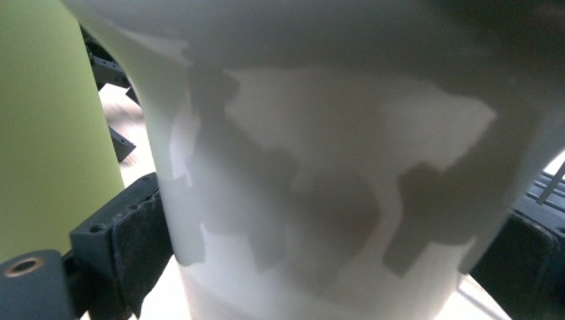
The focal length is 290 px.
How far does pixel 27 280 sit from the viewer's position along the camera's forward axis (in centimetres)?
5.4

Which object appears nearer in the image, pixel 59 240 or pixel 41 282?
pixel 41 282

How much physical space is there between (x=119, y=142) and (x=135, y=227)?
0.656ft

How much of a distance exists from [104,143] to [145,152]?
0.137 meters

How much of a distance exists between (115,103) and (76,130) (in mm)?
255

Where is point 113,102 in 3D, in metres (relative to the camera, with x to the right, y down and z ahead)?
(-0.204, -0.070, 0.350)

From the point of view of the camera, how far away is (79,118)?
12.5 centimetres

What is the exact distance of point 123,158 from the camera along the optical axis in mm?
248

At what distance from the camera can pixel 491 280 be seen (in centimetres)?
7.1

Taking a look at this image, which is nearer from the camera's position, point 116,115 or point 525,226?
point 525,226

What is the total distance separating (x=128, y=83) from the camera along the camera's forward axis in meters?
0.301

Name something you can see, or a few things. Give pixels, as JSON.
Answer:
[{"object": "cup", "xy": [333, 167]}]

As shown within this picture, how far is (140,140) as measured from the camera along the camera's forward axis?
28.4 centimetres

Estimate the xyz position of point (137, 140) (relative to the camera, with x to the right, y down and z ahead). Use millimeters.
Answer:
(-141, -19, 283)

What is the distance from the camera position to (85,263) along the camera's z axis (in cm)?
6.2

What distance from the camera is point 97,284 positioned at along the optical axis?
6.3 centimetres

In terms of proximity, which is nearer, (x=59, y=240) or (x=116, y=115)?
(x=59, y=240)

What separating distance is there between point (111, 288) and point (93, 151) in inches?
3.65
